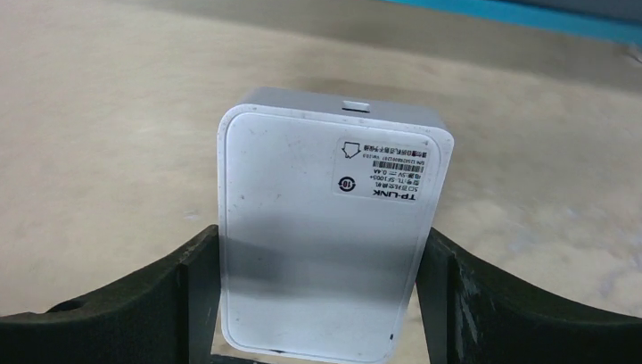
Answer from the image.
At what distance from the camera does the spot at x=343, y=297 appear (inches)? A rough figure will do.
=> roughly 5 inches
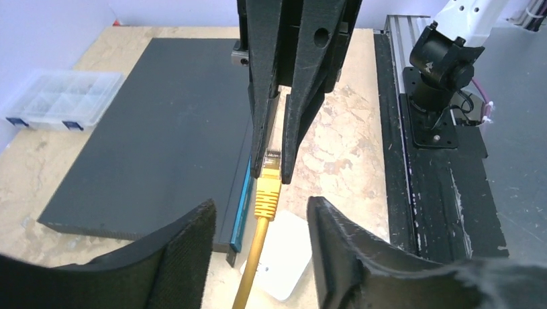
At what distance from the camera does the spot at x=535, y=37 appear (inches)? A rough figure will do.
=> roughly 24 inches
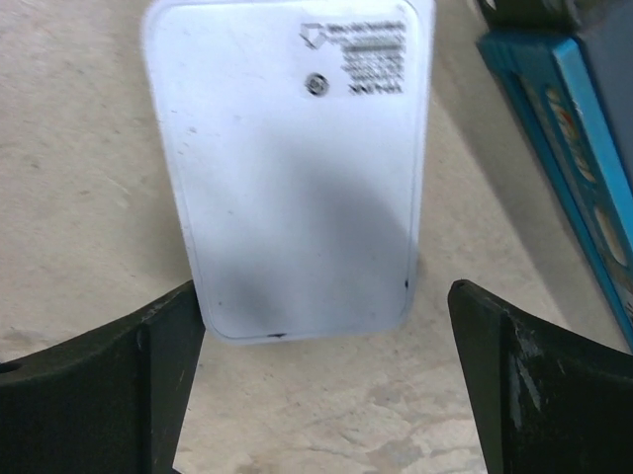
At what distance from the camera does the spot at x=370, y=391 appear (inches)? A rough figure will do.
=> roughly 8 inches
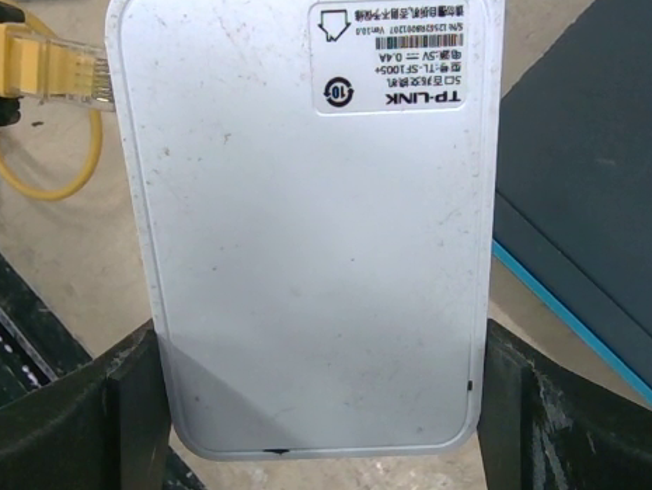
At what distance from the camera does the spot at x=596, y=392 appear (inches)? A rough figure will do.
=> roughly 4 inches
